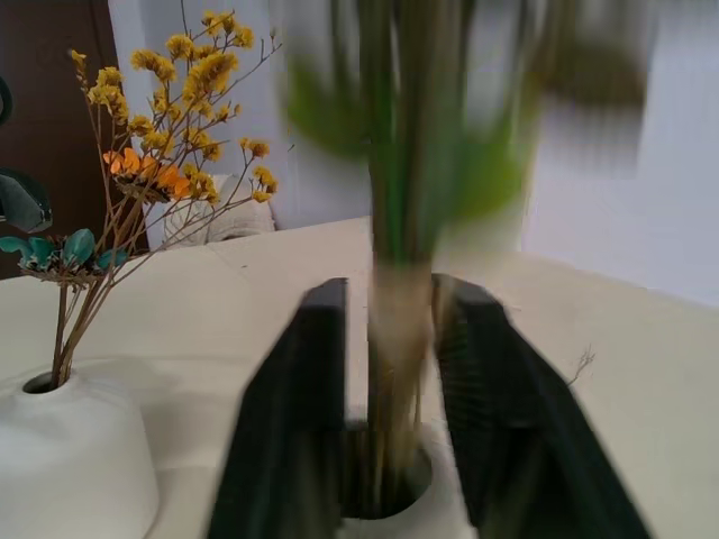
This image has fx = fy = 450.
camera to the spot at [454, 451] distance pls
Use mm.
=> 74 mm.
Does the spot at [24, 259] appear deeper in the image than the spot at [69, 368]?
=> No.
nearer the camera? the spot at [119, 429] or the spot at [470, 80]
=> The spot at [470, 80].
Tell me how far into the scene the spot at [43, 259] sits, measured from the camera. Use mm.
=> 185 mm.
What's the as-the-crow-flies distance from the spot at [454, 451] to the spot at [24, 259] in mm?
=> 195 mm.
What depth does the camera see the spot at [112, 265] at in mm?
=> 203 mm.
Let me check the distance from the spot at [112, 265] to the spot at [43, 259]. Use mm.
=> 27 mm.
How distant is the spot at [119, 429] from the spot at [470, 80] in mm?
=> 228 mm.
